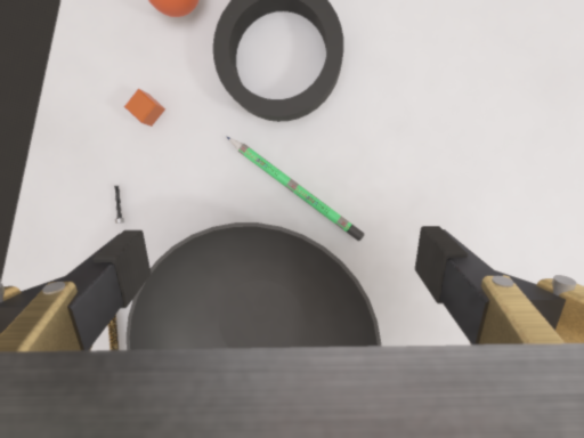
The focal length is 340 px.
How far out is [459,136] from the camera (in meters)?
0.279

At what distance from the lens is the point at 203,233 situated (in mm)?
249

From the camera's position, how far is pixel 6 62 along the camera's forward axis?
98.9 cm

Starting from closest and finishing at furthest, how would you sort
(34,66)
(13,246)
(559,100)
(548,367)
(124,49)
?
1. (548,367)
2. (559,100)
3. (124,49)
4. (13,246)
5. (34,66)

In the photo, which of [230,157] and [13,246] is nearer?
[230,157]

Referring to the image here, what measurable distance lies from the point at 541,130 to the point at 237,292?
0.941 feet

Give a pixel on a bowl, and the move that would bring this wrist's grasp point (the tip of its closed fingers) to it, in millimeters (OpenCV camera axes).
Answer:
(250, 294), offset (-34, 57, 183)

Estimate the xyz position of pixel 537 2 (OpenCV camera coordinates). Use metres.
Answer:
(0.191, -0.168, 0.264)

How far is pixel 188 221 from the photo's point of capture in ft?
1.003

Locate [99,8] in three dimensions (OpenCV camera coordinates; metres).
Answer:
(-0.166, -0.181, 0.292)

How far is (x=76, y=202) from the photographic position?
31.3cm

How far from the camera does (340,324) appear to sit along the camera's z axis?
288 millimetres

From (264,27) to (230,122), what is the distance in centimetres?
8.2

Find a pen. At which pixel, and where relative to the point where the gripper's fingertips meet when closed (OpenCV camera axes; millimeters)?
(298, 189), offset (9, -36, 165)

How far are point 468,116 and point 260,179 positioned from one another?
17.9 centimetres

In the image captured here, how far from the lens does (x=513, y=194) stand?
28.0 centimetres

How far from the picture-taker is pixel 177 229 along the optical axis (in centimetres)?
30.7

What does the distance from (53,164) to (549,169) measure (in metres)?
0.430

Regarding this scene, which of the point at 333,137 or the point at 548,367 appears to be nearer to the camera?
the point at 548,367

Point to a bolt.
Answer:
(118, 208)

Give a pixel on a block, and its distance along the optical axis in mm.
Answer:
(144, 107), 278 mm
